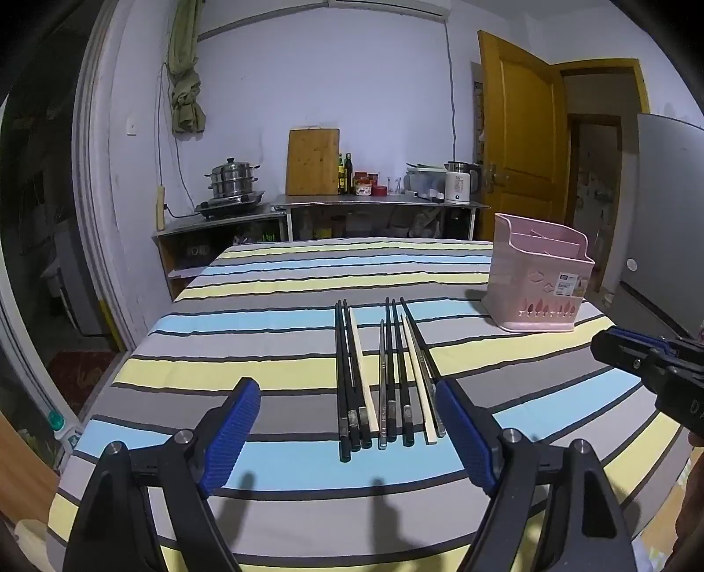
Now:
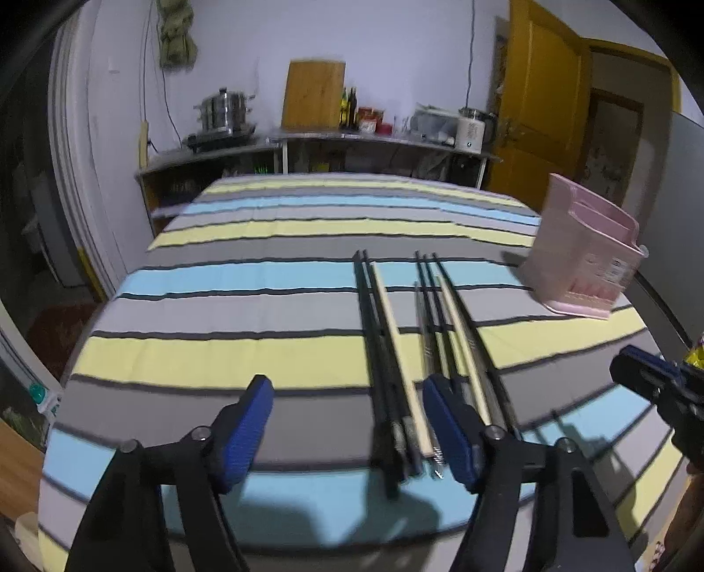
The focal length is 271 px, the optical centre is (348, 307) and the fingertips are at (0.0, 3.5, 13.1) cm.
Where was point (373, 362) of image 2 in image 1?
[341, 373]
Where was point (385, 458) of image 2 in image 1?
[343, 434]
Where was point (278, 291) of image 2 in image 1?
[277, 330]
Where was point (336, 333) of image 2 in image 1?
[316, 356]
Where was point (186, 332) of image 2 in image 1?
[208, 357]
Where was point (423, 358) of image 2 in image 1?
[380, 370]
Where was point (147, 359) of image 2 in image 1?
[177, 374]
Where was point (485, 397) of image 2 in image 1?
[428, 396]
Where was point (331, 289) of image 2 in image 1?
[316, 328]
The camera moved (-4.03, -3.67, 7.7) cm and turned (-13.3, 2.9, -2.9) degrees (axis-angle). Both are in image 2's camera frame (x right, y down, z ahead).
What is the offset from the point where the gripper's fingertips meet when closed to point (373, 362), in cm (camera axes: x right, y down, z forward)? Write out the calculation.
In image 1: (341, 373)
Lens distortion: small
With the camera's turn undone = (341, 373) rotated by (13.3, -2.9, 2.9) degrees = (326, 308)
Shift in y = 308 - 362 = -54 px
Pixels from centre = 308 - 307 = 1 px
Depth = (focal length × move down - pixels from centre × move ahead) / shift = (271 × (-3.67) - 1 × 7.7) / (-54) = (-994.57 - 7.7) / (-54) = -1002.27 / (-54) = 18.6 cm
Right of the camera = (x - centre x) × depth / focal length = (373 - 348) × 18.6 / 271 = 1.7 cm
Down from the camera = (y - centre y) × depth / focal length = (362 - 307) × 18.6 / 271 = 3.8 cm
From the fingertips = (right, down, depth) - fingertips = (1.7, 3.8, 18.6) - (0.0, 3.5, 13.1) = (1.7, 0.3, 5.5) cm
Is that point where the fingertips would close? no
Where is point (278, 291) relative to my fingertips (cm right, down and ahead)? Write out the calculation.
In image 1: (277, 330)
Lens distortion: small
With the camera's turn undone = (277, 330) rotated by (13.3, -2.9, 2.9) degrees = (262, 263)
Shift in y = 263 - 291 = -28 px
Pixels from centre = 263 - 307 = -44 px
Depth = (focal length × move down - pixels from centre × move ahead) / shift = (271 × (-3.67) - (-44) × 7.7) / (-28) = (-994.57 - (-338.8)) / (-28) = -655.77 / (-28) = 23.4 cm
Right of the camera ≈ -6.2 cm
Down from the camera ≈ -1.4 cm
From the fingertips = (right, down, depth) - fingertips = (-6.2, -1.4, 23.4) - (0.0, 3.5, 13.1) = (-6.2, -4.9, 10.3) cm
Is that point where the fingertips would close? no
